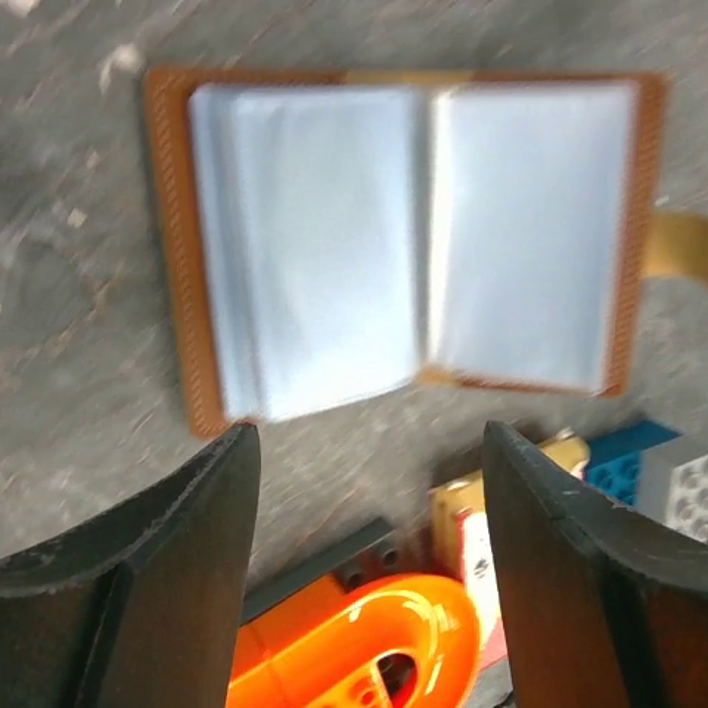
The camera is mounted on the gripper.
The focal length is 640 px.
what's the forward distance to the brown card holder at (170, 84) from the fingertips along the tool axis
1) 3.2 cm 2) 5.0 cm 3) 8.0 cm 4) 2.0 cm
3
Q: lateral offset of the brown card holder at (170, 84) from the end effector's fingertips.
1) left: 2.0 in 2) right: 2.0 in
1
